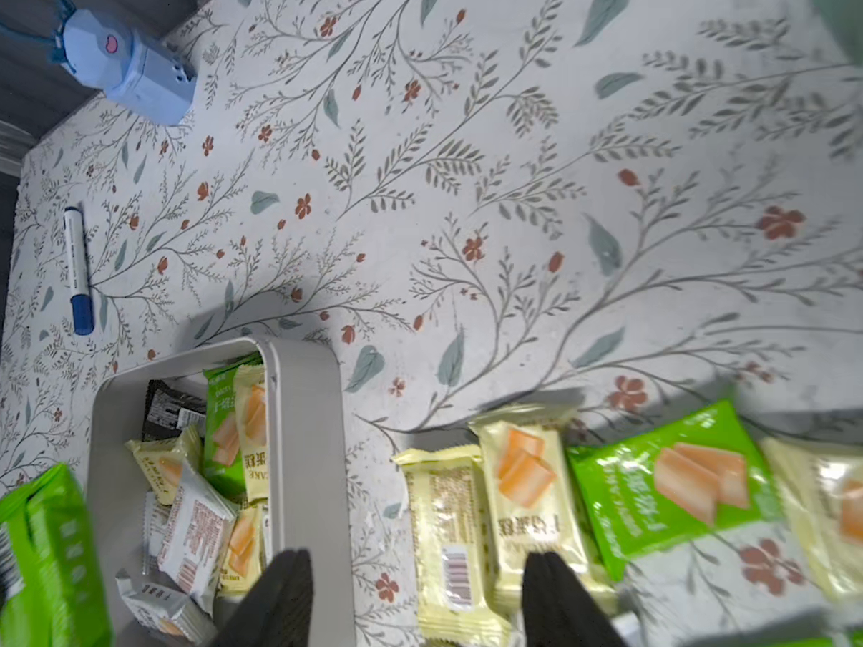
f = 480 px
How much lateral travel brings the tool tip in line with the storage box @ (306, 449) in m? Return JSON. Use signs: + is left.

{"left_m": 0.067}

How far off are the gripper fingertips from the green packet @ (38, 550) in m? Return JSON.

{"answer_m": 0.170}

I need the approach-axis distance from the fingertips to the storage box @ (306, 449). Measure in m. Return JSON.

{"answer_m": 0.146}

